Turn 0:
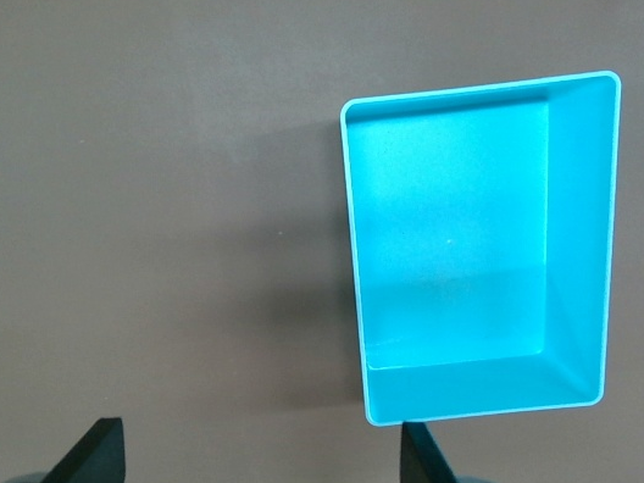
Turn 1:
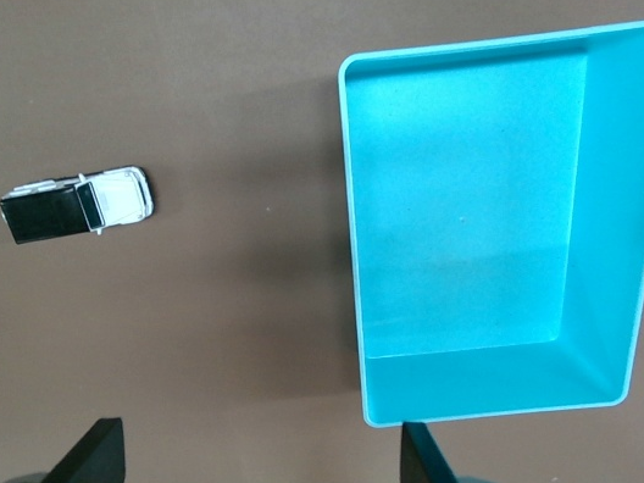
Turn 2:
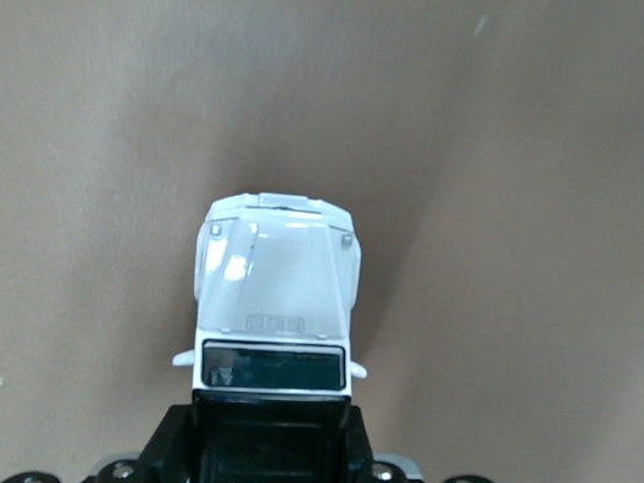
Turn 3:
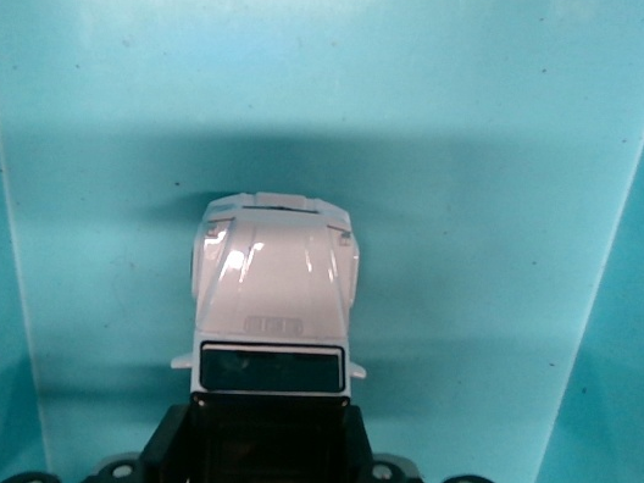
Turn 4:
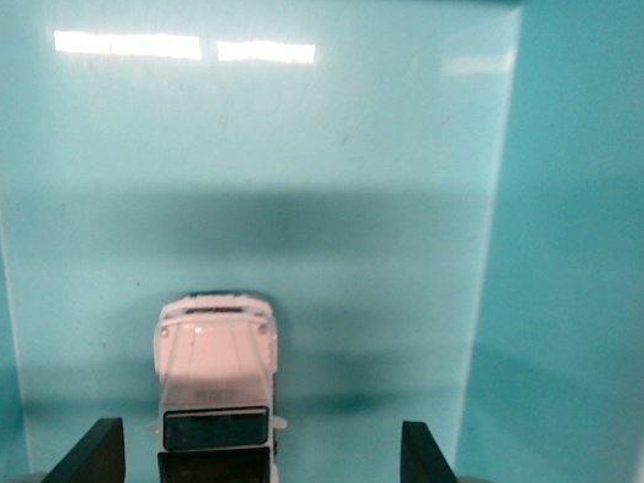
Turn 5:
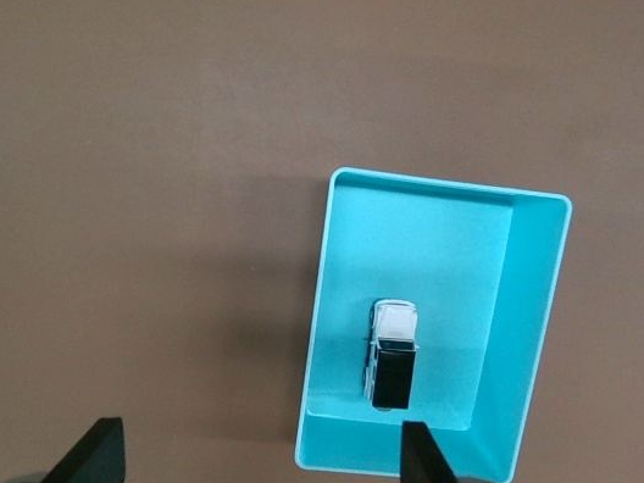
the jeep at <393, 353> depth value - 53.0cm.
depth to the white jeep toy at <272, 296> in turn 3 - 13.3cm.
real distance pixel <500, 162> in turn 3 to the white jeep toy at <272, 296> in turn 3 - 9.4cm.
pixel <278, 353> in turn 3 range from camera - 13.1cm.
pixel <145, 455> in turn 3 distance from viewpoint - 12.1cm.
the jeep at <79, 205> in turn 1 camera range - 40.5cm.
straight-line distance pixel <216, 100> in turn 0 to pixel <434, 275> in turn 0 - 31.0cm.
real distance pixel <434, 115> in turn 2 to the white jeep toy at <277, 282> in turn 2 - 10.3cm.
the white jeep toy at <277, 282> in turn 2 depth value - 13.5cm.
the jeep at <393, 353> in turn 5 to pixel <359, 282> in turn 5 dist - 9.4cm.
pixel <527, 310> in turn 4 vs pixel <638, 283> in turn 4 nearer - Pixel <638, 283> in turn 4.
